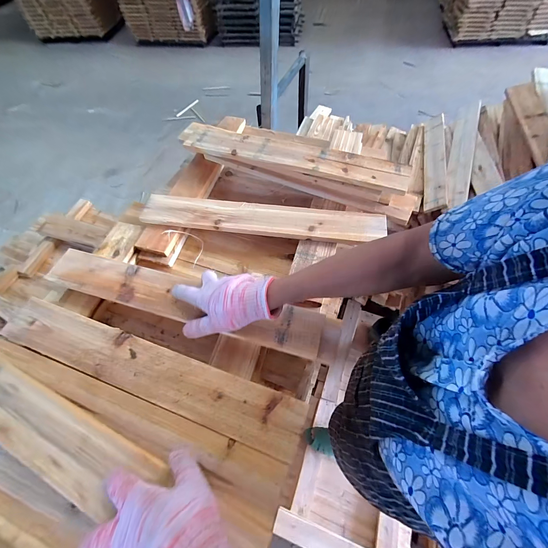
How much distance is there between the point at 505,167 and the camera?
854 mm

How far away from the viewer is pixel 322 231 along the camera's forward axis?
0.530m

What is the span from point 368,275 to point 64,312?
487 mm

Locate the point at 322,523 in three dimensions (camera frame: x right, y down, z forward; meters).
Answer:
(0.178, 0.911, 0.998)

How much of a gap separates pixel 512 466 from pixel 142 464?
355 millimetres

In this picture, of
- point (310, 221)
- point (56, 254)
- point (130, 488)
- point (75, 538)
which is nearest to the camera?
point (130, 488)

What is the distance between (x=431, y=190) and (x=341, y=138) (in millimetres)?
437

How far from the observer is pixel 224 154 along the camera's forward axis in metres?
0.601

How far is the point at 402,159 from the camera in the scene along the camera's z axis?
108.0cm

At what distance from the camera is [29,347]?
0.426 m

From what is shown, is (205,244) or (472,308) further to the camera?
(205,244)

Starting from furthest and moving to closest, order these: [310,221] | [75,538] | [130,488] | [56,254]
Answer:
[56,254] → [310,221] → [75,538] → [130,488]

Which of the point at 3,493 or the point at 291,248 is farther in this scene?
the point at 291,248

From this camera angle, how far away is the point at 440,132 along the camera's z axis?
1043 mm

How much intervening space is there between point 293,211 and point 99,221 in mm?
1286

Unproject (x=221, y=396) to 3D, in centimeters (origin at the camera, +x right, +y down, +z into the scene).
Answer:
(-7.2, 16.8, 37.7)

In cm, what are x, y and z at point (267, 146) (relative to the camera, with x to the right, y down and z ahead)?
(-1.4, -27.7, 59.4)

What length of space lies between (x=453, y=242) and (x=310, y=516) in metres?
1.176

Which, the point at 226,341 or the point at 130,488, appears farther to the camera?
the point at 226,341

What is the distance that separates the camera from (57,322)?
0.445 meters

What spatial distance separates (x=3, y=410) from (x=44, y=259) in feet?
4.003

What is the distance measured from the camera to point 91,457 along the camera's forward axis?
32.6cm

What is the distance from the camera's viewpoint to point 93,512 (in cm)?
29.4
